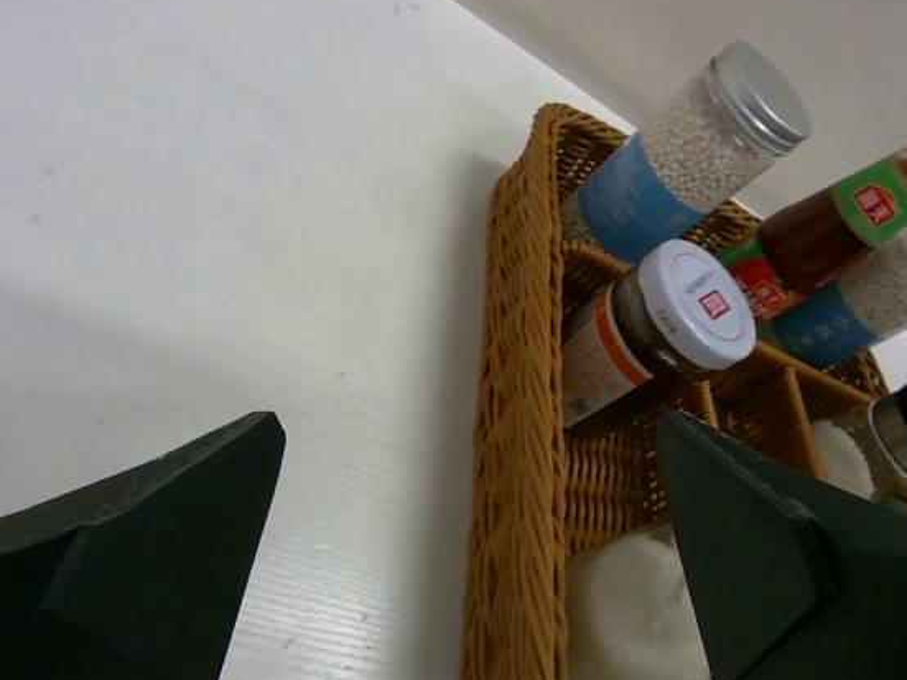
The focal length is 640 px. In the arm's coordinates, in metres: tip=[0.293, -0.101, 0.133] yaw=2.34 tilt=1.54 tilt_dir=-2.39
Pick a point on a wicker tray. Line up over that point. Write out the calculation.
Wicker tray: pixel (555, 494)
Where the gripper would land: (289, 570)
Gap right in the image ~ 0.075 m
Gap up in the image ~ 0.025 m
Image right, in the arm's axes = (cos(yaw), sin(yaw)) = (cos(2.34), sin(2.34)) = (-0.696, 0.718)
Image up, in the arm's axes = (-sin(yaw), cos(yaw)) = (-0.718, -0.696)
Move = gap right * image right + gap up * image up = 0.075 * (-0.696, 0.718) + 0.025 * (-0.718, -0.696) = (-0.070, 0.036) m
Target = tip + move = (0.293, -0.101) + (-0.070, 0.036) = (0.223, -0.065) m
Length of the move = sqrt((-0.070)**2 + 0.036**2) = 0.079 m
Lined up already (within 0.02 m)? 0.079 >= 0.02, so no
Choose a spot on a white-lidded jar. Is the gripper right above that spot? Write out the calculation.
White-lidded jar: pixel (738, 116)
Where the gripper would land: (289, 570)
Gap right in the image ~ 0.116 m
Gap up in the image ~ 0.183 m
Image right, in the arm's axes = (cos(yaw), sin(yaw)) = (cos(2.34), sin(2.34)) = (-0.696, 0.718)
Image up, in the arm's axes = (-sin(yaw), cos(yaw)) = (-0.718, -0.696)
Move = gap right * image right + gap up * image up = 0.116 * (-0.696, 0.718) + 0.183 * (-0.718, -0.696) = (-0.212, -0.044) m
Target = tip + move = (0.293, -0.101) + (-0.212, -0.044) = (0.081, -0.145) m
Length of the move = sqrt((-0.212)**2 + (-0.044)**2) = 0.217 m
Lined up (within 0.02 m)? 0.217 >= 0.02, so no
